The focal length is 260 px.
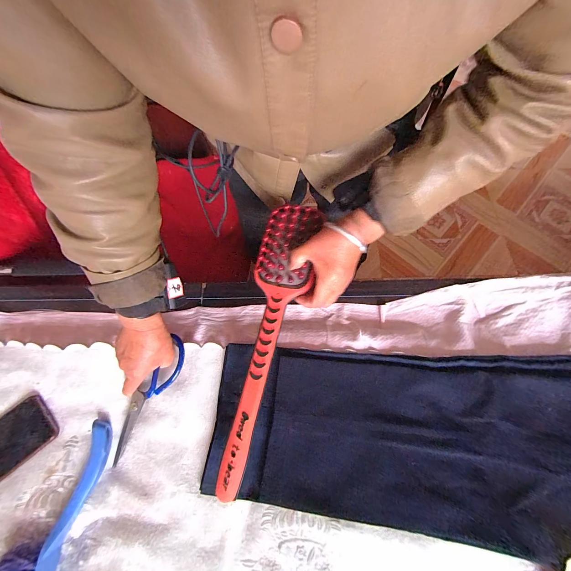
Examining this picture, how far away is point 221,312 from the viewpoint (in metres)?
0.453

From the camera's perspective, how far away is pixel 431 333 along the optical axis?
1.393 ft

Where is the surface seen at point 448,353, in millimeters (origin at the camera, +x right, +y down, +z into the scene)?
(249, 104, 392)

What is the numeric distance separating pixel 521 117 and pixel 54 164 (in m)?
0.384

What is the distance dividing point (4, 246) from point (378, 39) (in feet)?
2.627

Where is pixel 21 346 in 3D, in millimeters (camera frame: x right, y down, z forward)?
(-428, 99, 415)

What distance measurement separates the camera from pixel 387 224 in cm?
28.8

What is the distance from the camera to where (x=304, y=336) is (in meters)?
0.413

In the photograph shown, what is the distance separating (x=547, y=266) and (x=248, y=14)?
5.251 feet

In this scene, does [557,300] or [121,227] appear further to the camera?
[557,300]

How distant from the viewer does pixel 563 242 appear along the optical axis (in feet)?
4.027

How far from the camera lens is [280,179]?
0.375 metres

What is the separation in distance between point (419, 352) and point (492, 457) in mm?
159

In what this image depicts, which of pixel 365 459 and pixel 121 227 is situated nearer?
pixel 121 227

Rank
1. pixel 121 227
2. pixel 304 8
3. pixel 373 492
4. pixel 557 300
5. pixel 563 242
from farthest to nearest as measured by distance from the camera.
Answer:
pixel 563 242 > pixel 557 300 > pixel 373 492 > pixel 121 227 > pixel 304 8

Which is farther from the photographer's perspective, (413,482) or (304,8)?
(413,482)

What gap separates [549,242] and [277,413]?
1.574m

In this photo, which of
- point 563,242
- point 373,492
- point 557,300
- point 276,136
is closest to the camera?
point 276,136

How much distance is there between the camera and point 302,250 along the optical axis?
32.6 cm

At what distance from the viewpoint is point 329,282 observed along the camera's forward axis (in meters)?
0.320

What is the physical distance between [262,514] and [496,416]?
13.83 inches

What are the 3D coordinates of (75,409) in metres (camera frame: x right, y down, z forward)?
(-0.323, 0.191, 0.395)

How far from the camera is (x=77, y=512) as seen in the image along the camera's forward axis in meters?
0.344
